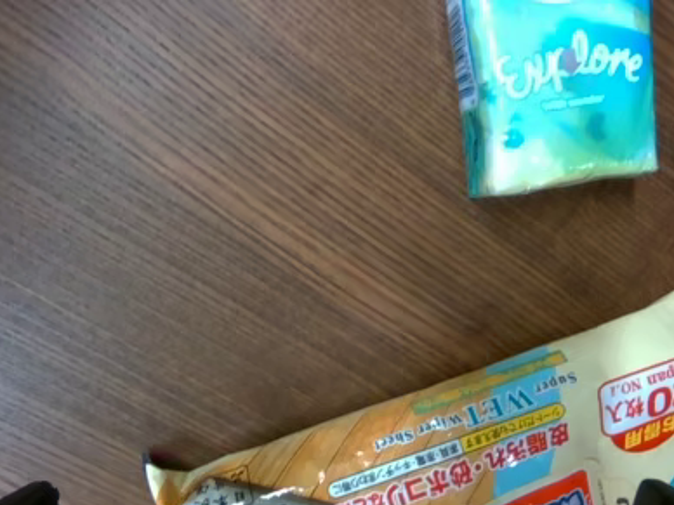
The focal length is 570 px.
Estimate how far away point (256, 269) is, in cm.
19.1
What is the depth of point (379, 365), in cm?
20.3
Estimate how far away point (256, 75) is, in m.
0.177
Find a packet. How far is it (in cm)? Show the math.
Location: (553, 54)
Edge pixels: (459, 98), (652, 90)
Apparent size = √((652 − 459)² + (98 − 90)²) = 193 px
Physical size ≈ 5.5 cm
Distance = focal length × physical size ÷ apparent size = 570 × 5.5 ÷ 193 = 16.2 cm
